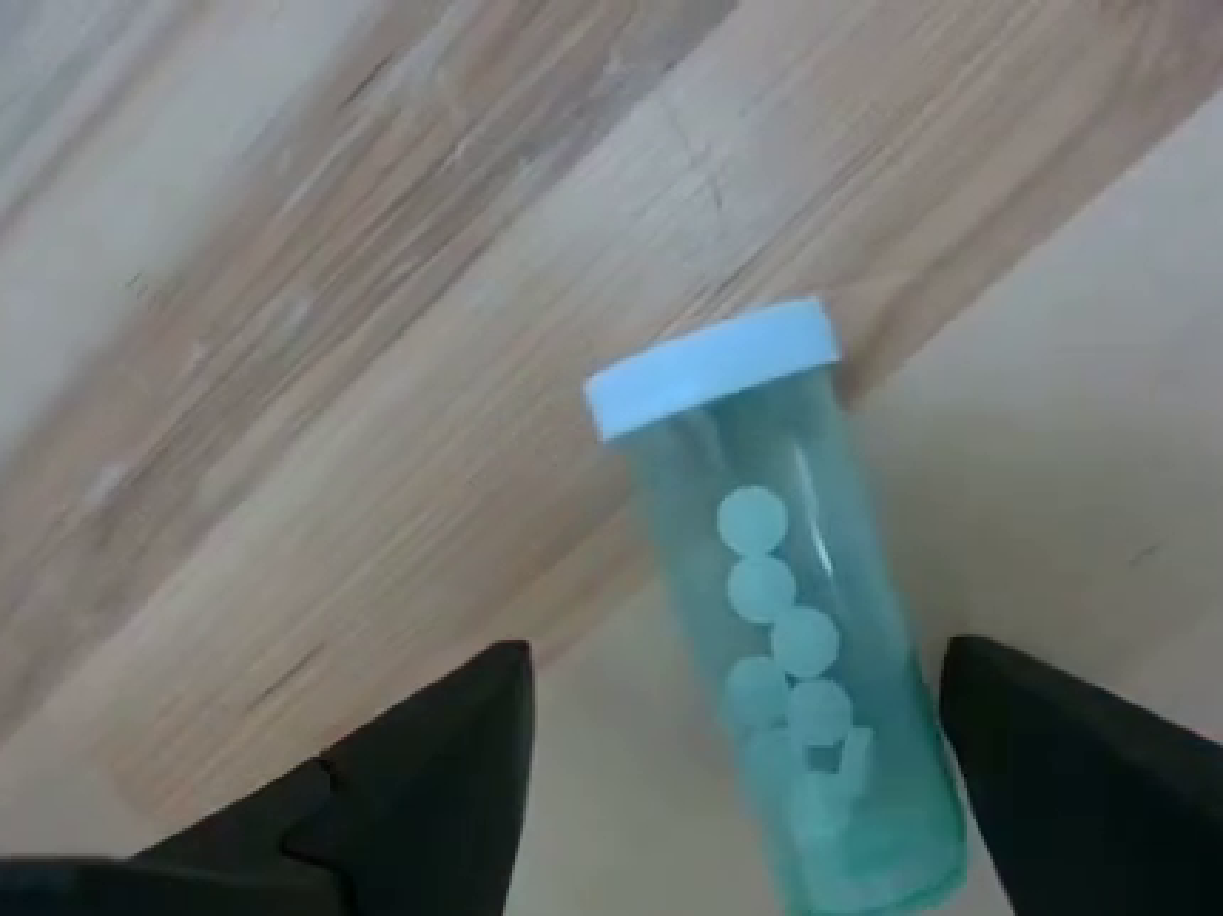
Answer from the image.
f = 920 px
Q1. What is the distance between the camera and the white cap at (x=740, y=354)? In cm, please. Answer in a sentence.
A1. Seen from the camera, the white cap at (x=740, y=354) lies at a depth of 9.5 centimetres.

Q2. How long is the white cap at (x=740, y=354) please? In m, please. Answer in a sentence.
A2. In the real world, the longest dimension of the white cap at (x=740, y=354) is about 0.027 metres.

